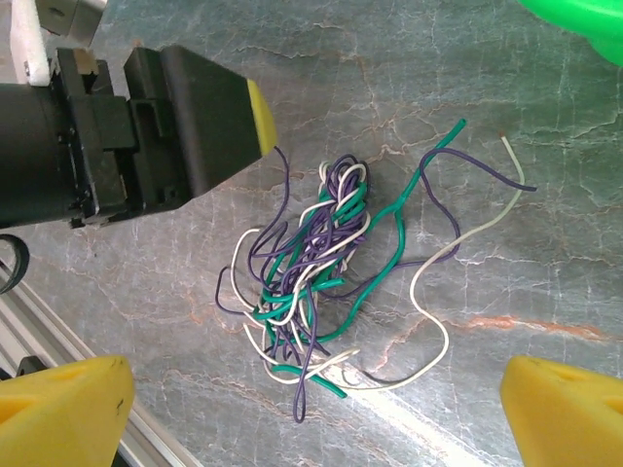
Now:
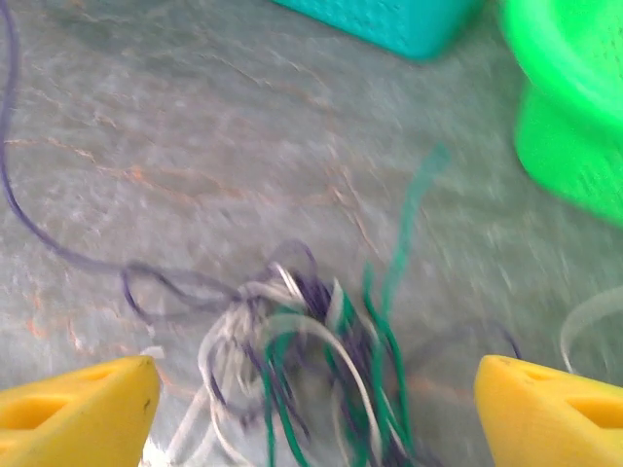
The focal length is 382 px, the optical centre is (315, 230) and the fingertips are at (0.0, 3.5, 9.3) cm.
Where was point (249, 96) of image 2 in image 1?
[289, 75]
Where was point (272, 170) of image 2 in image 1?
[325, 145]
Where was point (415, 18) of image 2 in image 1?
out of view
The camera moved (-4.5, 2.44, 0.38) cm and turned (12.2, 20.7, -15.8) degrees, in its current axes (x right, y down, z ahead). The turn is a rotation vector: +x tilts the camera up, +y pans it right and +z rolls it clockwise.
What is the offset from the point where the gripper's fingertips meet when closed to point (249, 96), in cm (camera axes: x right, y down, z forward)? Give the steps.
In image 1: (289, 75)
Lens distortion: small
With the camera's turn undone = (289, 75) rotated by (-12.2, -20.7, 15.8) degrees = (183, 135)
Shift in x = 183 - 249 = -66 px
Pixels from centre = 183 - 315 = -132 px
Depth = (focal length * move right - pixels from centre * move ahead) / shift = (382 * (-4.5) - (-132) * 0.38) / (-66) = (-1719 - (-50.16)) / (-66) = -1668.84 / (-66) = 25.3 cm
Right of the camera = (x - centre x) * depth / focal length = (249 - 315) * 25.3 / 382 = -4.4 cm
Down from the camera = (y - centre y) * depth / focal length = (96 - 230) * 25.3 / 382 = -8.9 cm
From the fingertips = (right, down, depth) - fingertips = (-4.4, -8.9, 25.3) - (0.0, 3.5, 9.3) = (-4.4, -12.4, 16.0) cm
Between the fingers? no
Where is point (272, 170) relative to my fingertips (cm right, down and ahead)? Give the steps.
In image 1: (325, 145)
Lens distortion: small
With the camera's turn undone = (325, 145) rotated by (-12.2, -20.7, 15.8) degrees = (197, 212)
Shift in x = 197 - 272 = -75 px
Pixels from centre = 197 - 315 = -118 px
Depth = (focal length * move right - pixels from centre * move ahead) / shift = (382 * (-4.5) - (-118) * 0.38) / (-75) = (-1719 - (-44.84)) / (-75) = -1674.16 / (-75) = 22.3 cm
Right of the camera = (x - centre x) * depth / focal length = (272 - 315) * 22.3 / 382 = -2.5 cm
Down from the camera = (y - centre y) * depth / focal length = (170 - 230) * 22.3 / 382 = -3.5 cm
From the fingertips = (right, down, depth) - fingertips = (-2.5, -3.5, 22.3) - (0.0, 3.5, 9.3) = (-2.5, -7.0, 13.0) cm
Between the fingers? no
